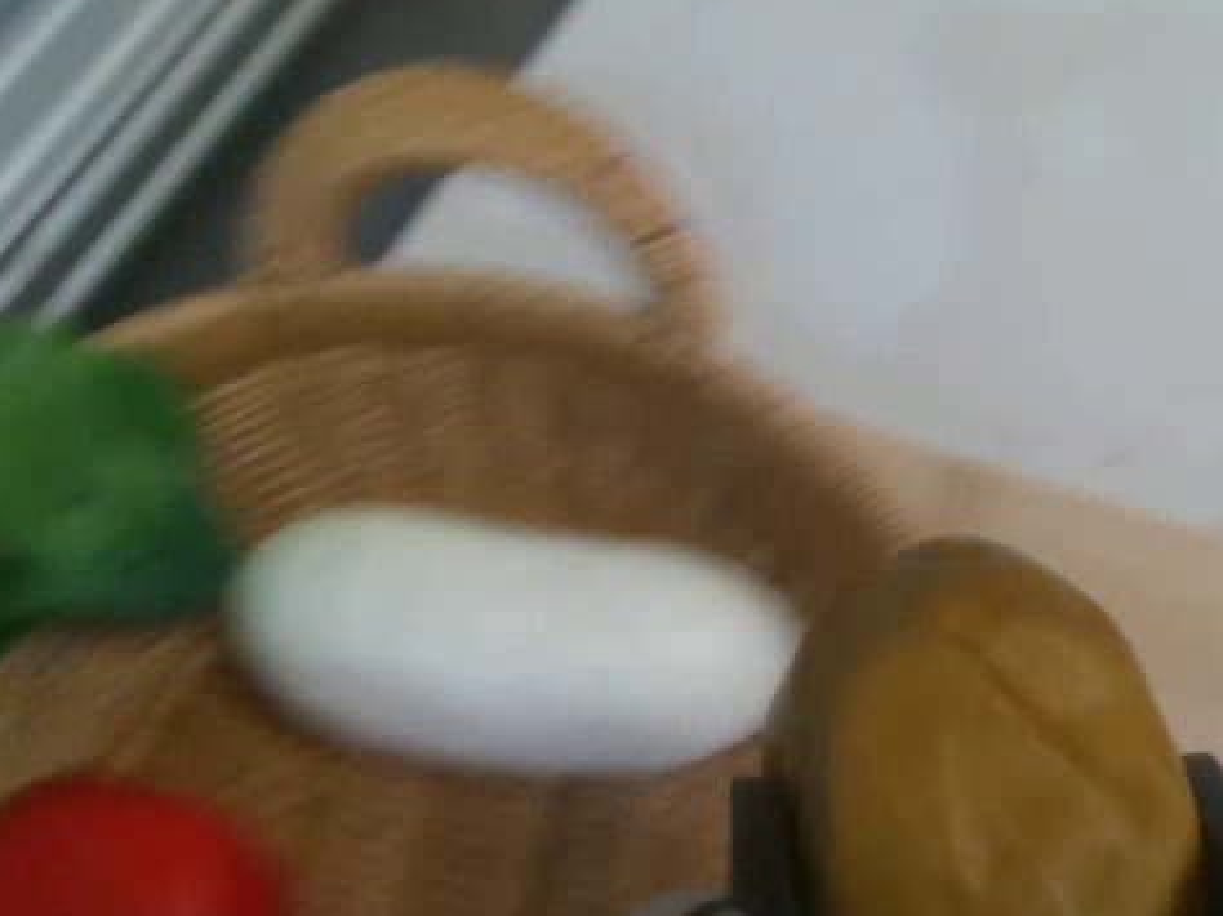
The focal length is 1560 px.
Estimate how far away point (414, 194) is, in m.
0.45
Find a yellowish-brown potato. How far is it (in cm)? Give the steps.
Location: (997, 811)
Opposite edges: (801, 833), (1195, 802)
Apparent size = sqrt((1195 - 801)**2 + (833 - 802)**2) = 395 px
True size ~ 4.0 cm
Depth = focal length * true size / apparent size = 1560 * 4.0 / 395 = 15.8 cm
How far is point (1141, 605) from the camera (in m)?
0.40
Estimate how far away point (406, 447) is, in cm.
41.4
